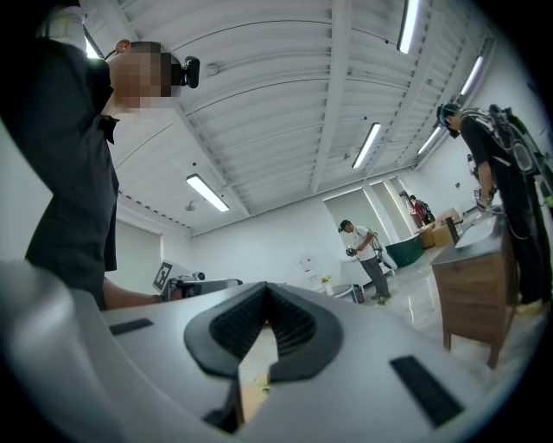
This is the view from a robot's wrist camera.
how far away is the spot at (389, 247) from the camera in this shot
A rough figure will do. Answer: 2.5 metres from the camera.
how far away is the spot at (252, 217) from the camera in this shot
A rough figure will do. Answer: 3.8 metres from the camera.
how far away is the spot at (258, 209) from the camera in this shot
A rough figure will do. Answer: 3.7 metres from the camera.
how far away is the spot at (267, 149) from the camera in this shot
A rough figure will do. Answer: 2.1 metres from the camera.
how far away is the spot at (212, 162) from the camera in this shot
A rough figure will do. Answer: 1.8 metres from the camera.
how far away is the spot at (251, 200) from the camera in this shot
A rough figure will do. Answer: 3.4 metres from the camera.
Depth to the spot at (250, 162), please. A rough figure will do. Answer: Roughly 2.2 metres from the viewpoint.
